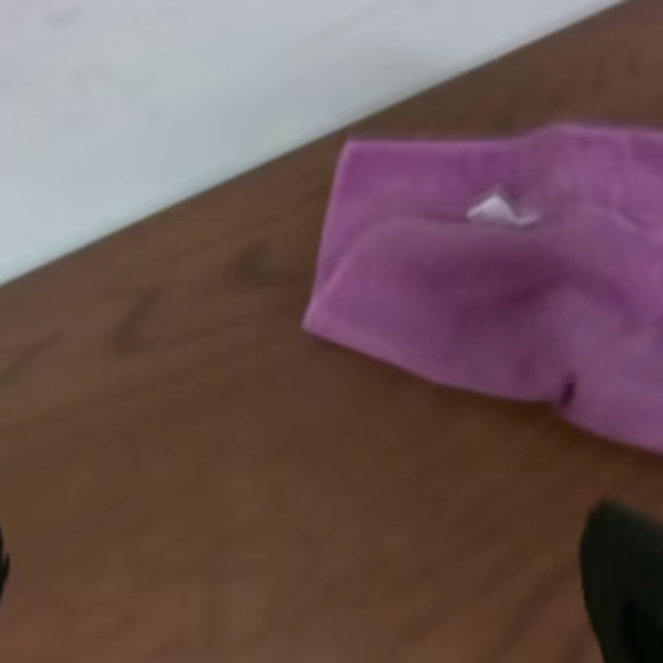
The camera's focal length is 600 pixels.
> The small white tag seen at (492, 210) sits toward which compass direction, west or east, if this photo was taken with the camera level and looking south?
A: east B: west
B
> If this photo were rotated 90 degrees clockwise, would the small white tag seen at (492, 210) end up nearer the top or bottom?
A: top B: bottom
B
